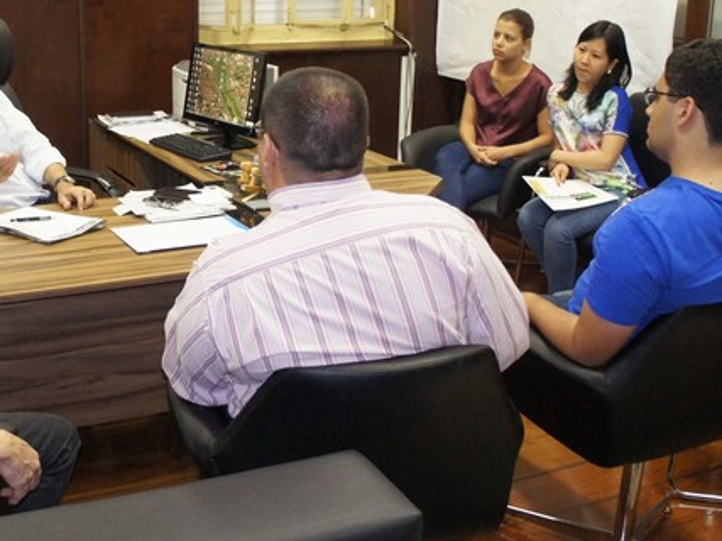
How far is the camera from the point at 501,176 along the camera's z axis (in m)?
4.65

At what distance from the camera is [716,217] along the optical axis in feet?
7.49

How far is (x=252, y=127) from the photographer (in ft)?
13.5

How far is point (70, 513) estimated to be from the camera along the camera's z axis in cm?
121

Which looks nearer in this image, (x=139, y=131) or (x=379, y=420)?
(x=379, y=420)

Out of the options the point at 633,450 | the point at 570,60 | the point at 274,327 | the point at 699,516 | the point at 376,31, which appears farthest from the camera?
the point at 376,31

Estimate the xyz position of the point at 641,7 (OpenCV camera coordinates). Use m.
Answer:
(1.10, -1.04, 4.40)

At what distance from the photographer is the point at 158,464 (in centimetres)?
315

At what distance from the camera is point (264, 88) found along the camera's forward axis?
13.4ft

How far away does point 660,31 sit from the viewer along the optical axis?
4.35 m

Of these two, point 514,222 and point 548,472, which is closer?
point 548,472

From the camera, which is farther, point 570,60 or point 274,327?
point 570,60

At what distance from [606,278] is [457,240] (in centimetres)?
52

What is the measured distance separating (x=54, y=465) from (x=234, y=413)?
0.48 metres

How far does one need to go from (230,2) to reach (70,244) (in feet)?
9.12

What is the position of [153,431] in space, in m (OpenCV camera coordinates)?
(-0.64, 0.50, 3.33)

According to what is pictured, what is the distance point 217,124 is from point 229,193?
1.01 m

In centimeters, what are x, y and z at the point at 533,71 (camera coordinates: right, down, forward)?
(72, -84, 464)

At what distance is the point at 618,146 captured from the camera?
13.6 feet

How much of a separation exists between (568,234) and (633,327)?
1761mm

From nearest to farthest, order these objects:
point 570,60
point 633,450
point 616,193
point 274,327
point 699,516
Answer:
point 274,327 < point 633,450 < point 699,516 < point 616,193 < point 570,60

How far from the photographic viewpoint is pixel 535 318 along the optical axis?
252 cm

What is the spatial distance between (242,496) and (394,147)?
4.53m
